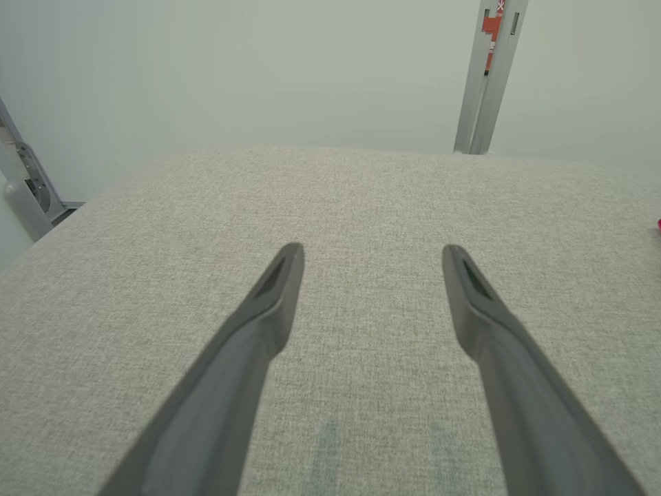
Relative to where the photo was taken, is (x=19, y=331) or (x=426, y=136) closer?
(x=19, y=331)

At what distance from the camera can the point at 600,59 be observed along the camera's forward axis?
0.546 meters

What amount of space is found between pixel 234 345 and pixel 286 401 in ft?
0.372

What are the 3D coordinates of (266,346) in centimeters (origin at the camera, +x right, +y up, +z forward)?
(-1.4, -2.2, 7.8)

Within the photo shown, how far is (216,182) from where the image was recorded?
0.341 m

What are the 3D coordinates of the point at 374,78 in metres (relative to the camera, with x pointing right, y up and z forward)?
(0.083, 0.325, 0.624)

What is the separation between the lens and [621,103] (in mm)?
586

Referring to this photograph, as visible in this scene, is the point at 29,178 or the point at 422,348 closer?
the point at 422,348

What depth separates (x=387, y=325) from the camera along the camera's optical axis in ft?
0.642

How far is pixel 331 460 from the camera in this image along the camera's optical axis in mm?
150

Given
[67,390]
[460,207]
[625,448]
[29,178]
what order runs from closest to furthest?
[625,448], [67,390], [460,207], [29,178]

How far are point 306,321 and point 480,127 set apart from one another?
24.91 inches

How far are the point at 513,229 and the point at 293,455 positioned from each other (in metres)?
0.221

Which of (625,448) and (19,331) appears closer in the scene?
(625,448)

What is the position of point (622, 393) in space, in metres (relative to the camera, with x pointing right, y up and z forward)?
(0.149, -0.075, 0.156)

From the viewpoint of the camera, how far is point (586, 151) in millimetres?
654

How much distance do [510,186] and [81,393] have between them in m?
0.359

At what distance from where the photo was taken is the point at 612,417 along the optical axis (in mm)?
149

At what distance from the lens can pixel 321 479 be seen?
0.476 feet

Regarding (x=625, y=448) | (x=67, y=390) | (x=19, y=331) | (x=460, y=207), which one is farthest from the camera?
(x=460, y=207)

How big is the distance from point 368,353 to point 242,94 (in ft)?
2.102

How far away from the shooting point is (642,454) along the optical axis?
0.449 ft

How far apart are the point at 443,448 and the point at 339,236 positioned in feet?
0.510
